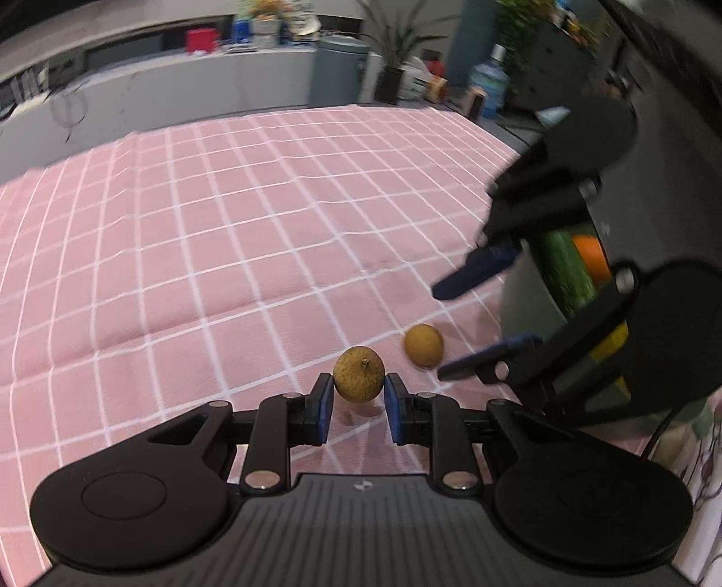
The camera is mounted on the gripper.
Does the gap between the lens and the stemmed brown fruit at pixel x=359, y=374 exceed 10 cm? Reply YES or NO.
YES
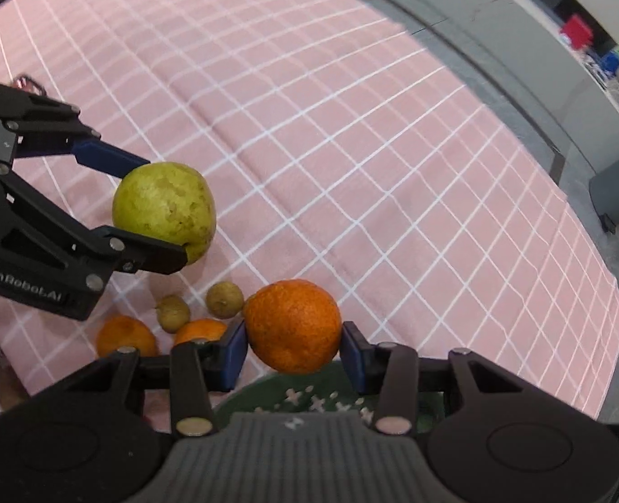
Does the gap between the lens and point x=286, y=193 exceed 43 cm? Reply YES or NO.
NO
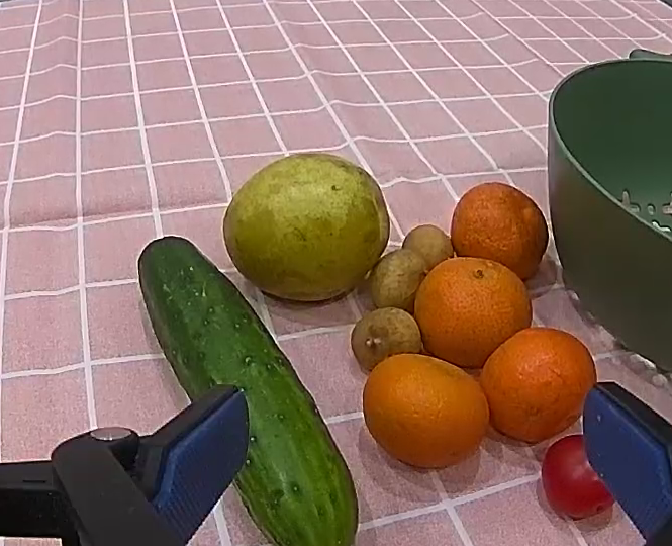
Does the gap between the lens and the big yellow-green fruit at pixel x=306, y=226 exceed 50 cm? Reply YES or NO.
NO
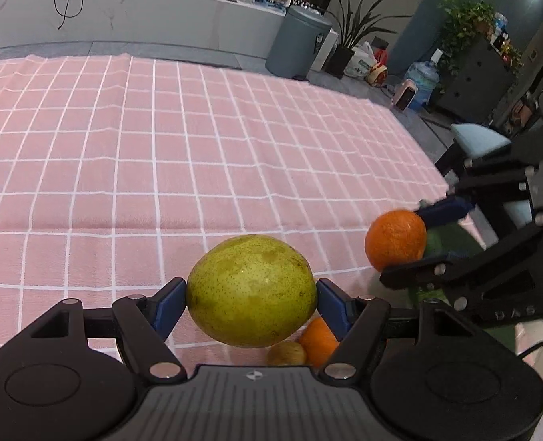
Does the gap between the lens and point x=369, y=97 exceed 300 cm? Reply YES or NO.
NO
